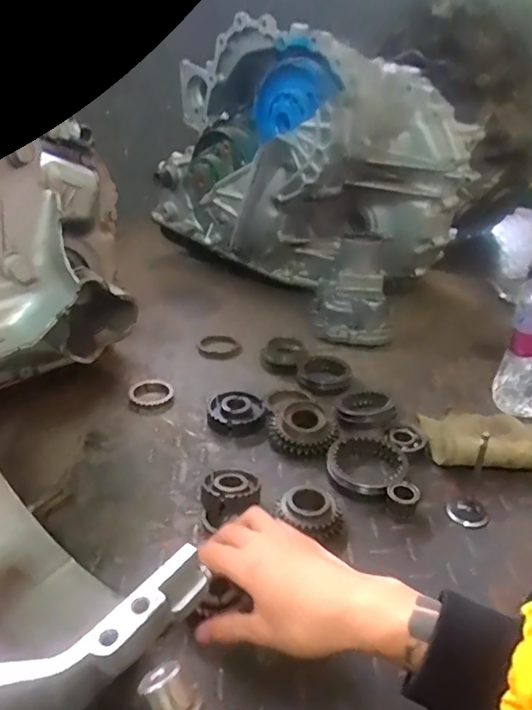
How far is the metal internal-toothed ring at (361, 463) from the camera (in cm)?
56.9
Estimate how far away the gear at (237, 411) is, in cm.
65.4
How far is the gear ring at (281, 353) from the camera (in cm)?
75.7
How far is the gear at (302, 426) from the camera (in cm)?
61.5
